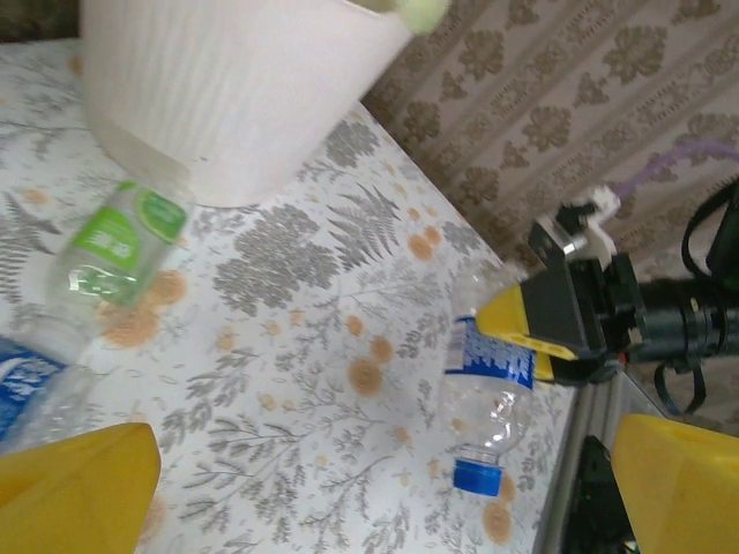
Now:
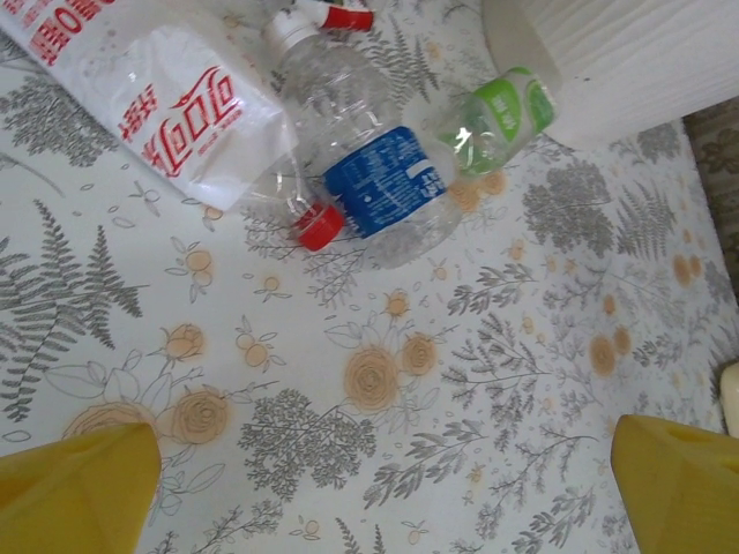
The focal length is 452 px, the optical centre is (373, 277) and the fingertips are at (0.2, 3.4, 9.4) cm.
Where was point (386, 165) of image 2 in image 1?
out of view
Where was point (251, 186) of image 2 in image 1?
out of view
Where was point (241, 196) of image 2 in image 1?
out of view
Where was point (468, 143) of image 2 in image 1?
[90, 287]
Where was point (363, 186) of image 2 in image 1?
out of view
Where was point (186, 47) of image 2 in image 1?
out of view
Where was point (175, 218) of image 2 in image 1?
out of view
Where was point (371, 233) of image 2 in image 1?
out of view
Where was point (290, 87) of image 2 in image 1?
out of view
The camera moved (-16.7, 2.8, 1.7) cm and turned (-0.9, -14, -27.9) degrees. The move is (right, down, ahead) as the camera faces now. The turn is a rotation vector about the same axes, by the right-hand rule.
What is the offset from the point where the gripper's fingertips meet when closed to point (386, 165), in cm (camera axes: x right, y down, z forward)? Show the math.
In image 1: out of view, so can't triangulate
Depth by eye ≈ 25.5 cm
Right of the camera = (x - centre x) * depth / focal length = (386 - 373) * 25.5 / 452 = 0.7 cm
Down from the camera = (y - centre y) * depth / focal length = (165 - 277) * 25.5 / 452 = -6.3 cm
From the fingertips = (right, down, depth) - fingertips = (0.7, -6.3, 25.5) - (0.2, 3.4, 9.4) = (0.5, -9.7, 16.1) cm
If I closed now, would that point be between the fingertips? no
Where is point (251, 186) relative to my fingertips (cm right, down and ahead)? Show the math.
In image 1: out of view, so can't triangulate
Depth by eye ≈ 24.1 cm
Right of the camera = (x - centre x) * depth / focal length = (251 - 373) * 24.1 / 452 = -6.5 cm
Down from the camera = (y - centre y) * depth / focal length = (186 - 277) * 24.1 / 452 = -4.9 cm
From the fingertips = (right, down, depth) - fingertips = (-6.5, -4.9, 24.1) - (0.2, 3.4, 9.4) = (-6.7, -8.3, 14.7) cm
If I closed now, would that point be between the fingertips? no
